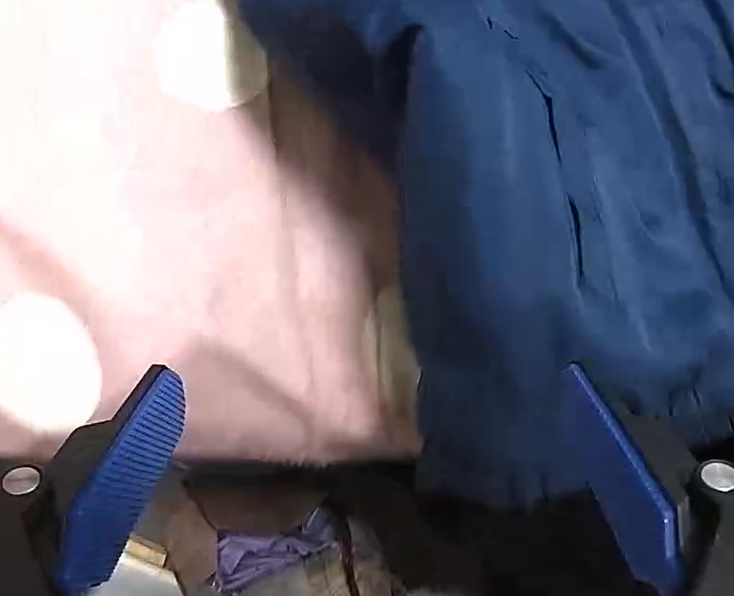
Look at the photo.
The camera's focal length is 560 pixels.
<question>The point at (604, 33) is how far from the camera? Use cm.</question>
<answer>25.1cm</answer>
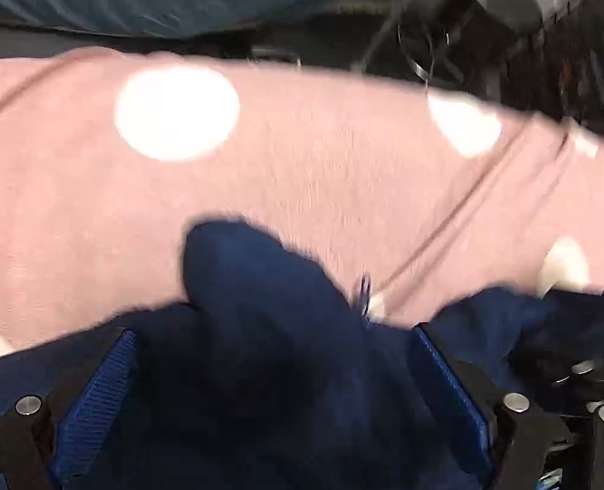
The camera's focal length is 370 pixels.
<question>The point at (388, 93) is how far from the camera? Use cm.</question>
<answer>22.8cm</answer>
